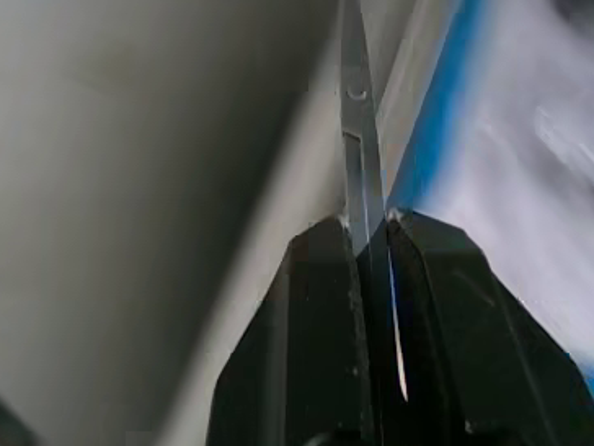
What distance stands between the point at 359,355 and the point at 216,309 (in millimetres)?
142

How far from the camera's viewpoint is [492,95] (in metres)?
0.22

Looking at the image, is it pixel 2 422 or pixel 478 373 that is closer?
pixel 478 373

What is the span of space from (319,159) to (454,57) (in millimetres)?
64

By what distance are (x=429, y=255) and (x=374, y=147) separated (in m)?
0.03

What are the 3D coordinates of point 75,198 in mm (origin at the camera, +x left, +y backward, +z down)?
(75, -218, -9)

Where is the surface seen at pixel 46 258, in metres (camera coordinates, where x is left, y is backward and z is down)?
(0.081, -0.211, 0.011)

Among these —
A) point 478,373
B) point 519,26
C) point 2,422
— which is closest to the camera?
point 478,373

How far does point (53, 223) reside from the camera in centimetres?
21.5

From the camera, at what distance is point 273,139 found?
222 mm

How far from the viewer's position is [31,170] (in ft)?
0.73

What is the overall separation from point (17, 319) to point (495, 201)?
15.7 cm

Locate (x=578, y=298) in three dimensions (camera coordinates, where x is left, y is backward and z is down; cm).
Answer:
(-8.7, -19.9, 2.3)

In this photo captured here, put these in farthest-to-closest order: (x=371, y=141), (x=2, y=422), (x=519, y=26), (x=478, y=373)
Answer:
(x=519, y=26), (x=2, y=422), (x=371, y=141), (x=478, y=373)

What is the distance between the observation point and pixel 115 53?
0.24m

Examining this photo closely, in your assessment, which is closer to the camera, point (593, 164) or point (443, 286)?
point (443, 286)

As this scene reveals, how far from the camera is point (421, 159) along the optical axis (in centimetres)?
21.3

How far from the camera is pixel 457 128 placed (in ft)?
0.72

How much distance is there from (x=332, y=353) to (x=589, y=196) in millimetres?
174

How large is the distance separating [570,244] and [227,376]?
0.551 ft

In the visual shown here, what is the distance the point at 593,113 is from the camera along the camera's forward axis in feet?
0.72

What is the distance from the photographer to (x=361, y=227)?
9.5 cm

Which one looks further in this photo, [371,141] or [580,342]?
[580,342]
